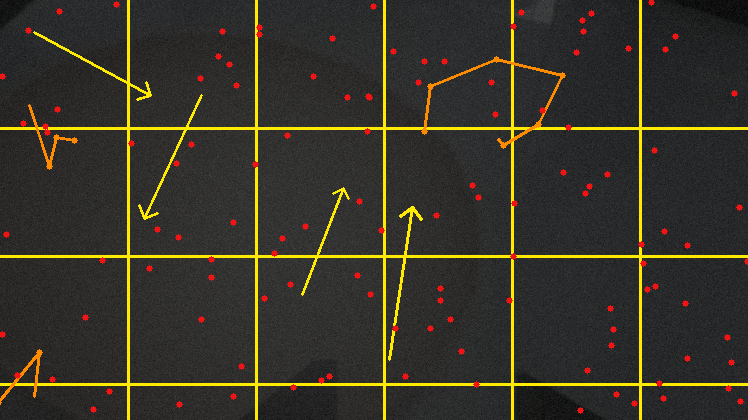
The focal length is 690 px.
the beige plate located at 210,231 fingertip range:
0.180 meters
